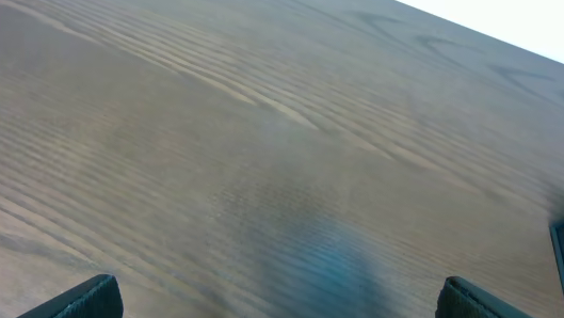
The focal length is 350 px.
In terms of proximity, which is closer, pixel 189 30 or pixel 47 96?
pixel 47 96

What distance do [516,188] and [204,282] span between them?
0.975ft

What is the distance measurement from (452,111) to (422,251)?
0.194 m

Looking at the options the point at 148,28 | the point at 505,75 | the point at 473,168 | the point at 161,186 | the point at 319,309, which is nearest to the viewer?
the point at 319,309

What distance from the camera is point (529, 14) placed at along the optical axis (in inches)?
20.30

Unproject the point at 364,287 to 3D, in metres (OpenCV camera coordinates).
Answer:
(0.054, 0.085, 0.227)

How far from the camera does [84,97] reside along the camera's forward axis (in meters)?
0.279

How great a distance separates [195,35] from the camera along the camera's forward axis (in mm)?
367

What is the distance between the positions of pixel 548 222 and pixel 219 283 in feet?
0.960

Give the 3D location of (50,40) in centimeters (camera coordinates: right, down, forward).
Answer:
(-21.1, -10.8, 31.4)

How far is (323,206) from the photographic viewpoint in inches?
10.33

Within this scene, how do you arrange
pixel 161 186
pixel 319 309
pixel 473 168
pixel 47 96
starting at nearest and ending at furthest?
pixel 319 309 → pixel 161 186 → pixel 47 96 → pixel 473 168

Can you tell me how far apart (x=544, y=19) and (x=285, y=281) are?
559 mm

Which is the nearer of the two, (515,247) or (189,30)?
(515,247)

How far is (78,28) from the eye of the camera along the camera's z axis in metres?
0.333

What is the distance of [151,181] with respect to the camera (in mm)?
243

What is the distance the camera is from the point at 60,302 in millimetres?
73

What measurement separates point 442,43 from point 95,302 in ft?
1.724

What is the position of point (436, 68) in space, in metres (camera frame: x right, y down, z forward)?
(0.193, -0.112, 0.437)

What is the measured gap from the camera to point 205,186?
25.0 centimetres

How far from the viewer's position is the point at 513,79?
465 millimetres

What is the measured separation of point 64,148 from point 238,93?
149 millimetres

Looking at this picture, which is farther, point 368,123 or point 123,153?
point 368,123
